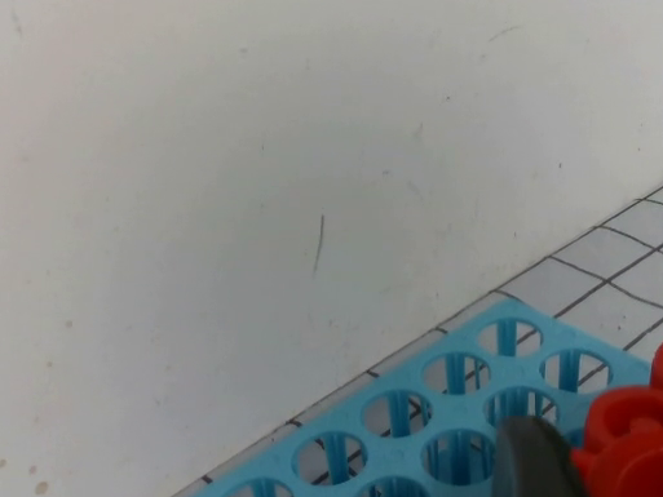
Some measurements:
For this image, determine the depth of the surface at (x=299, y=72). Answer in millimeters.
Depth: 315 millimeters.
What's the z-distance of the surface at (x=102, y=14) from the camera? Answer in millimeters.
261 millimeters, roughly.
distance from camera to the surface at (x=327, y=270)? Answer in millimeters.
Its depth is about 361 millimeters.
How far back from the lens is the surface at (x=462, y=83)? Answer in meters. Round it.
0.38 meters, roughly.
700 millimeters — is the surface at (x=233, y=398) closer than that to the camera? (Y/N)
Y.
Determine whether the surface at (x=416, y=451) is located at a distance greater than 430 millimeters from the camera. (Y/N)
N.
